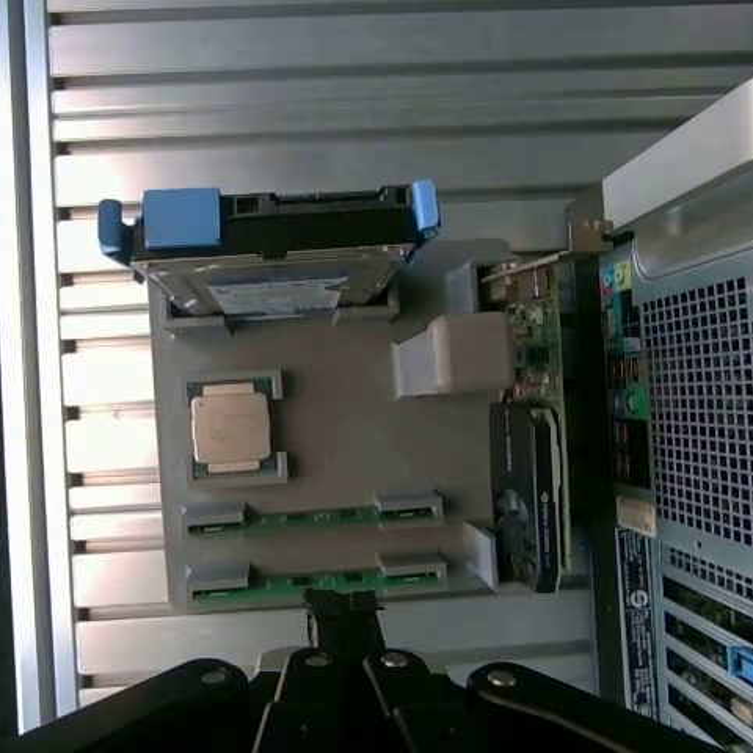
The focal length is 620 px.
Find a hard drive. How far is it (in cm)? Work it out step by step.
Pixel: (523, 430)
Edge pixels: (525, 407), (525, 582)
Size in pixels = 582 - 407 = 175 px
Physical size ~ 9.0 cm
Depth = focal length * physical size / size in pixels = 620 * 9.0 / 175 = 31.9 cm
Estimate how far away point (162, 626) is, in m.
0.365
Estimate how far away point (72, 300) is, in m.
0.369
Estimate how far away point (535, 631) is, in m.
0.368
